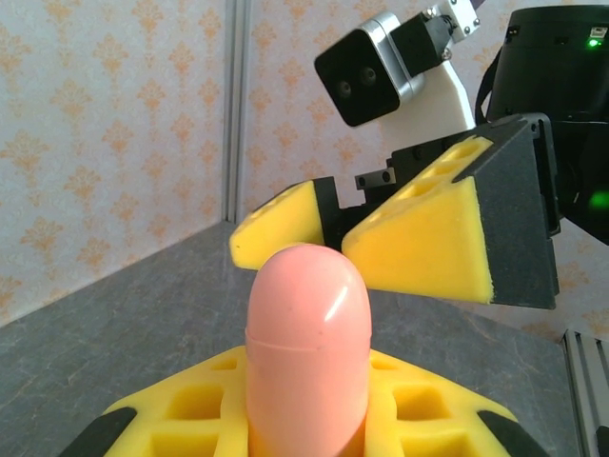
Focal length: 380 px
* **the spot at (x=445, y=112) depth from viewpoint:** 0.173 metres.
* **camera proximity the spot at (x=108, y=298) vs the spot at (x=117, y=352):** The spot at (x=117, y=352).
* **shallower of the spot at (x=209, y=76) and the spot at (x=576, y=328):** The spot at (x=576, y=328).
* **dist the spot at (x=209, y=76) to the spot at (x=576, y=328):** 0.816 metres.
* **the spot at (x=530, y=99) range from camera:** 0.191 metres.
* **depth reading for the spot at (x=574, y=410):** 0.486 metres.
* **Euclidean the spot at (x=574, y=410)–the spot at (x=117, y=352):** 0.604 metres.
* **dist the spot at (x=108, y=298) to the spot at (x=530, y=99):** 0.600 metres.
